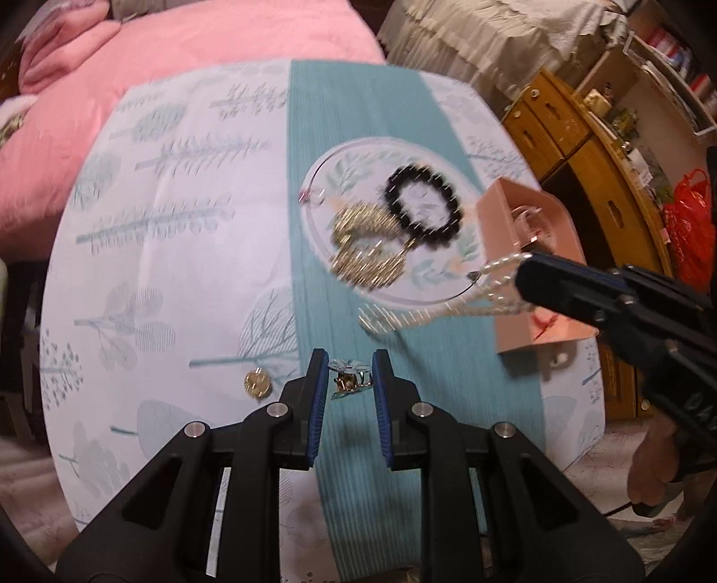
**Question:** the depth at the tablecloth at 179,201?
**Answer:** about 22.1 cm

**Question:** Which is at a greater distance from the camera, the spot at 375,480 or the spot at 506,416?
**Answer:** the spot at 506,416

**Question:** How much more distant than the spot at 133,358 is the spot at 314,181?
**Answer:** about 9.0 cm

